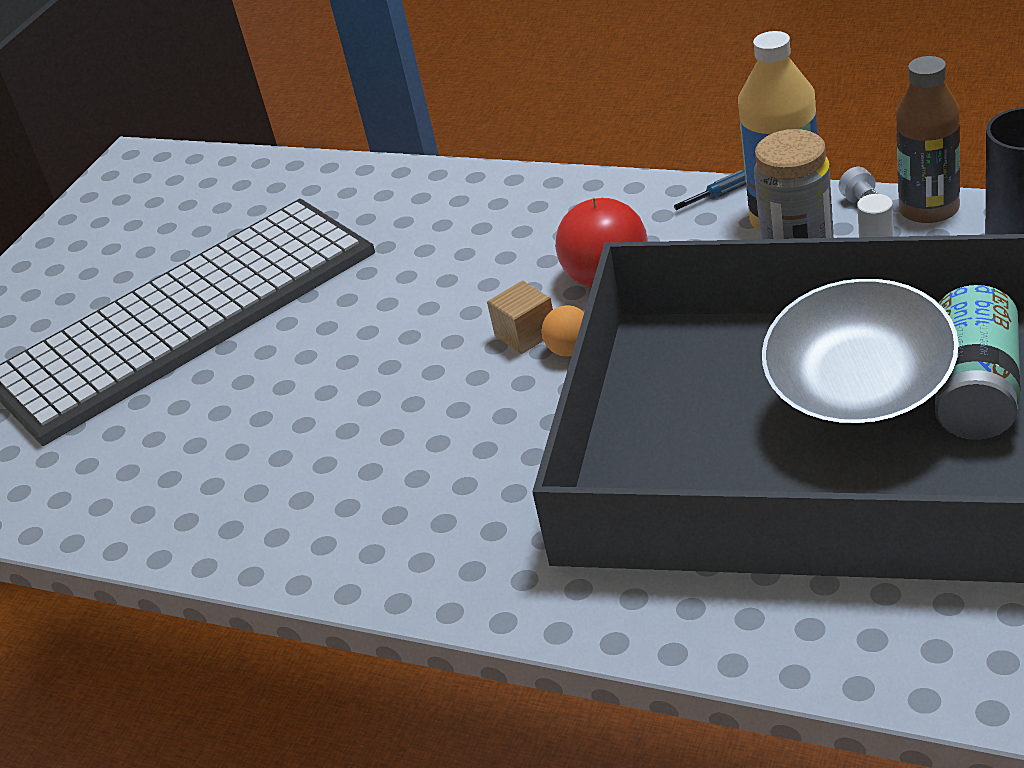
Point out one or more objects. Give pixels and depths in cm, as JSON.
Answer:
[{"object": "bottle", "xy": [928, 144], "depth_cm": 136.2}, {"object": "jar", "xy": [793, 186], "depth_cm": 130.7}]

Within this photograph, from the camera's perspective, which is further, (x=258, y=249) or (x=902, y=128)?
(x=258, y=249)

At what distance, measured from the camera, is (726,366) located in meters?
1.305

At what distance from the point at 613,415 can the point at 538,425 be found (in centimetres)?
6.1

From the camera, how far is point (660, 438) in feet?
4.108

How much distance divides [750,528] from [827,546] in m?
0.054

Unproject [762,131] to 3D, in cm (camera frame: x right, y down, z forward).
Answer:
(21.4, -21.6, 137.2)

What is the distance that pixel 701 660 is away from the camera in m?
1.078

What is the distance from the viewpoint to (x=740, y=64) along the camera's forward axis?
318.3 centimetres

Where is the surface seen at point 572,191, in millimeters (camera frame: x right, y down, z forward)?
(59, -186, 1553)

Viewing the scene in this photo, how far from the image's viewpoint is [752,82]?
136.6 cm

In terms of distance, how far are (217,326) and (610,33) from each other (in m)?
2.096

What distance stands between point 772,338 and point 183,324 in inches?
21.82

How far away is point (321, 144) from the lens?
3.232 metres

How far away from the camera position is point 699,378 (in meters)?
1.299

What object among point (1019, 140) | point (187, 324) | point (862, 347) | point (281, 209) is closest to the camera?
point (862, 347)

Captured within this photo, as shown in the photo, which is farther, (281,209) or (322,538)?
(281,209)

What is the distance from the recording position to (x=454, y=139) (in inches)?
124.18
